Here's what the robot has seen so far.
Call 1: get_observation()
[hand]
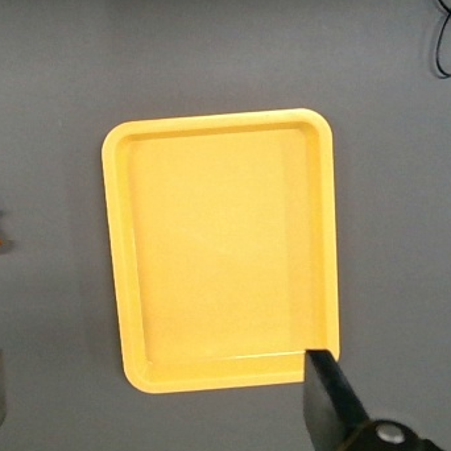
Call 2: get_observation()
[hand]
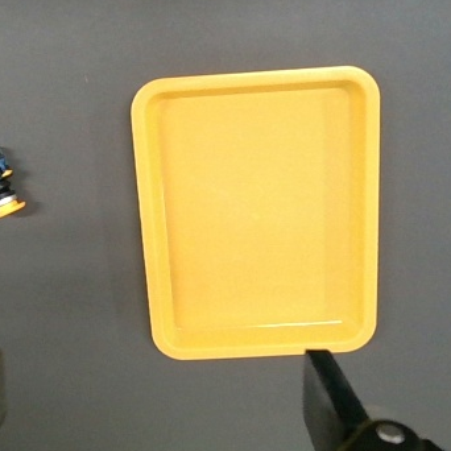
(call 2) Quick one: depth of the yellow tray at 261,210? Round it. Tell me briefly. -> 24 inches or so.
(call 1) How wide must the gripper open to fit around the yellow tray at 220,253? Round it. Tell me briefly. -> Maybe 11 inches.
